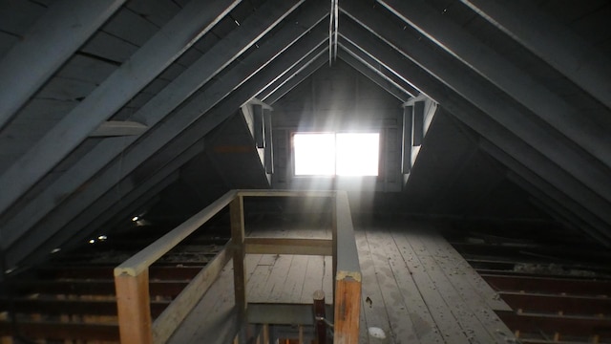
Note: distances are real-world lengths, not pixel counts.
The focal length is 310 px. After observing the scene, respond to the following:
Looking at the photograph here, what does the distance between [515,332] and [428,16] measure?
115 inches

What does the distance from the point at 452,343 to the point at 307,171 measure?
3476 millimetres

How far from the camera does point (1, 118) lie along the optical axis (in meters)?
1.31

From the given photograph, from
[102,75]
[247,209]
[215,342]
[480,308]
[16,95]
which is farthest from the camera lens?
[247,209]

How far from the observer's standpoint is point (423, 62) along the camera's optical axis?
230cm

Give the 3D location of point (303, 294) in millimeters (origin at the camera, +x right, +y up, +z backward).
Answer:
(-24, -1221, -3055)

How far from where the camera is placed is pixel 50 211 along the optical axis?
8.07 feet

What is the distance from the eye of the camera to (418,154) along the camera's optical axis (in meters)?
4.36

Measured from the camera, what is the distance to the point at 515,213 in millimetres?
5324

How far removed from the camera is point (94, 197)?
2.84 m

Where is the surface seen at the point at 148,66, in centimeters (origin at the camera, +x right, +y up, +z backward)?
(-83, 56, -163)

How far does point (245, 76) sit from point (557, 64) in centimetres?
197

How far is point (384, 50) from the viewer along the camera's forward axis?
286cm

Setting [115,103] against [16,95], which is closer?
[16,95]

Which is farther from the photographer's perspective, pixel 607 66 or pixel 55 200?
pixel 55 200

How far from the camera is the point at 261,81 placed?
306 cm

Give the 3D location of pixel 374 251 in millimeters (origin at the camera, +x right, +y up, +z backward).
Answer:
(909, -1046, -4027)

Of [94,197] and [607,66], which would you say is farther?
[94,197]

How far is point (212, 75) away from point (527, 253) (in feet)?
15.1

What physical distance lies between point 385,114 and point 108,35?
4082 mm

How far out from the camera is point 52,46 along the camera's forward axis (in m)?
1.20

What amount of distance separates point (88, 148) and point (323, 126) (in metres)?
3.38

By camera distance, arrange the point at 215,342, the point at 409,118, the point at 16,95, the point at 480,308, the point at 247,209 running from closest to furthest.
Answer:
the point at 16,95 → the point at 215,342 → the point at 480,308 → the point at 409,118 → the point at 247,209
